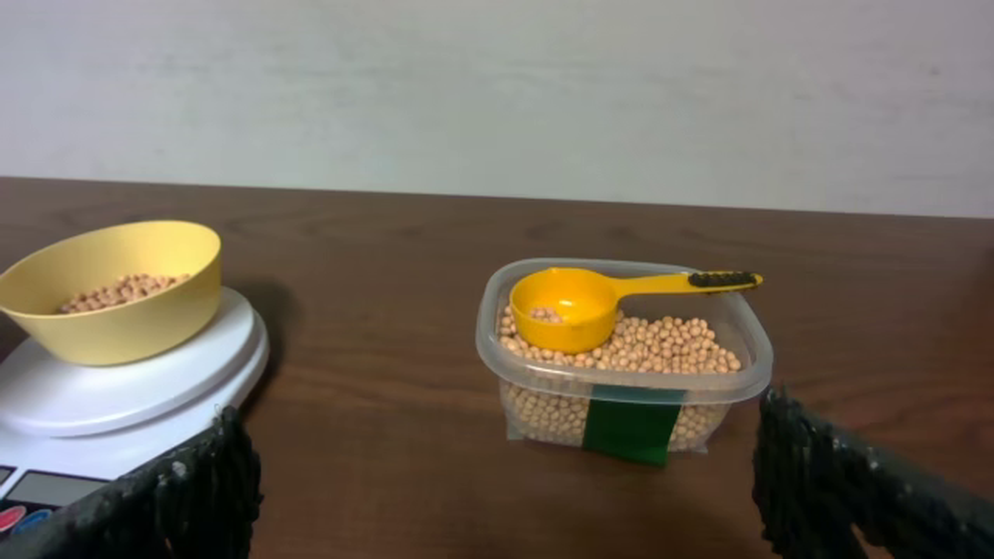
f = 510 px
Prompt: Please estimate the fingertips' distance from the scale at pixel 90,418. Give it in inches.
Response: Looks like 10.8in.

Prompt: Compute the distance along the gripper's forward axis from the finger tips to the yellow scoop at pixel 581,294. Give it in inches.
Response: Estimated 8.6in.

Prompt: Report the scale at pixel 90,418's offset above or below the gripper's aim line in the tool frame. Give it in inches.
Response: Move 4.2in down.

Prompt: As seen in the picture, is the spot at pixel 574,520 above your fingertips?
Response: Nope.

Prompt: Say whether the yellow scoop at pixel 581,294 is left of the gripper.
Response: Nope

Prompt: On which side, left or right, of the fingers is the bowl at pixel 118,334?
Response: For the bowl at pixel 118,334, it's left.

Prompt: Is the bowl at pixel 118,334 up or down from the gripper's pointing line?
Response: It's down in the gripper's frame.

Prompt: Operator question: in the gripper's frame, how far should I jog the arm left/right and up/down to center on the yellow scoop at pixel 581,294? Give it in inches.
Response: Go 2.2in to the right and 2.9in down.

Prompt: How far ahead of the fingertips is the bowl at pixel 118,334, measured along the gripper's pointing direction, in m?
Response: Around 0.164m to go.

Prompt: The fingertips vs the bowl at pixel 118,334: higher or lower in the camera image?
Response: The fingertips are lower in the camera image.

